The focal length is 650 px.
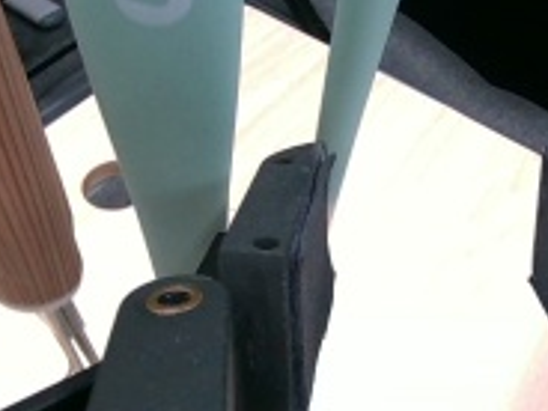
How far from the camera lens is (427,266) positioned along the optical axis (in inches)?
19.33

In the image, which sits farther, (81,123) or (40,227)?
(81,123)

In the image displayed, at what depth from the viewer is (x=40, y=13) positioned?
157.8 centimetres

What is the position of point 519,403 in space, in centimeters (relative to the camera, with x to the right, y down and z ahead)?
(16.9, 13.7, 42.4)

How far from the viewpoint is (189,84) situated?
79 millimetres

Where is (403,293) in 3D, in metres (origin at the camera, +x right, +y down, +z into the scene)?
(0.097, 0.066, 0.476)

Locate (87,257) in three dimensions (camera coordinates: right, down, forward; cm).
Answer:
(-12.9, 3.7, 49.2)

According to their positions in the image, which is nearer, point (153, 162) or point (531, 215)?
point (153, 162)

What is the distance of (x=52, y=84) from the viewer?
1.487 m

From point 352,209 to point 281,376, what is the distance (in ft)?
1.460

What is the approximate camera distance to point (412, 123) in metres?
0.586

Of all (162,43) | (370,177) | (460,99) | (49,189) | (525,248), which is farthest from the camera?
(460,99)

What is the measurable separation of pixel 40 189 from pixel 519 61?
126.4cm

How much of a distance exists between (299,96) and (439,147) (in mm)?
137

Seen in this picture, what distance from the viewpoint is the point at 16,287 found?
0.125m

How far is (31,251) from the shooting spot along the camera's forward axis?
4.68 inches

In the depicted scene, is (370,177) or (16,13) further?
(16,13)

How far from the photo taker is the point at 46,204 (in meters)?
0.115

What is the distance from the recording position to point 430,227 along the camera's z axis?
20.21 inches

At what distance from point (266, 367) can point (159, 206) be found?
0.027 metres

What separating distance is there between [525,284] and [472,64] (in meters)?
0.927

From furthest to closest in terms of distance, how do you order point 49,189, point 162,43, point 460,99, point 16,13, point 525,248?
1. point 16,13
2. point 460,99
3. point 525,248
4. point 49,189
5. point 162,43

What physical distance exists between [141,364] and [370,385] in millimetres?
390
